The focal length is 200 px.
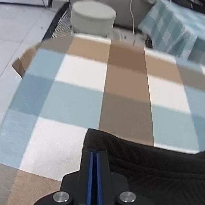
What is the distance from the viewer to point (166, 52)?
1168mm

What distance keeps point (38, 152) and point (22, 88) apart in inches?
4.00

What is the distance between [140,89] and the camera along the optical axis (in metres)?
0.322

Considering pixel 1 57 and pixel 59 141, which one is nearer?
pixel 59 141

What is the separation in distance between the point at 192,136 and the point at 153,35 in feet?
4.079

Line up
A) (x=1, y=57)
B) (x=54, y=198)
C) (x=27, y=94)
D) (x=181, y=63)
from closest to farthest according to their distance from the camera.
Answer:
(x=54, y=198) < (x=27, y=94) < (x=181, y=63) < (x=1, y=57)

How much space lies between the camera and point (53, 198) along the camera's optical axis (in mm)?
76

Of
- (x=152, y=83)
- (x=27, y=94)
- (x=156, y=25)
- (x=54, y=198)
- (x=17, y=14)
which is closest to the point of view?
(x=54, y=198)

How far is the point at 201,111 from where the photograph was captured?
0.324m

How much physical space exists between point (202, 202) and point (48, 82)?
0.818 feet

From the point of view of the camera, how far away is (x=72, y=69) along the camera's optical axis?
31.5 centimetres

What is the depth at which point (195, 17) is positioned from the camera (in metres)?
1.229

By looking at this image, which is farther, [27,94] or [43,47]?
[43,47]

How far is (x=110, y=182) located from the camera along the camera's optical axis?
0.091 meters

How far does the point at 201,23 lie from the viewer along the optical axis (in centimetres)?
115.9

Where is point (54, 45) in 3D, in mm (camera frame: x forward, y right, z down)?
(353, -86, -103)

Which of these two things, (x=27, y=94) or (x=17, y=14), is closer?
(x=27, y=94)

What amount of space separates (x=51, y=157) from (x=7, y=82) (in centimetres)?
91.2

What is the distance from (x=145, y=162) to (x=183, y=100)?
182mm

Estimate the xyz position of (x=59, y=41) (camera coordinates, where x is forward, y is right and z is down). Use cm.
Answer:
(36.8, -8.0, -11.6)

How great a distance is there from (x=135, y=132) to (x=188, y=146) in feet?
0.265

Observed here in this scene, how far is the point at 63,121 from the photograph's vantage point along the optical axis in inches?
9.51

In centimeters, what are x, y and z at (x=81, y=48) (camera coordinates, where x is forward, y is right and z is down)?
(36.5, -3.8, -9.9)
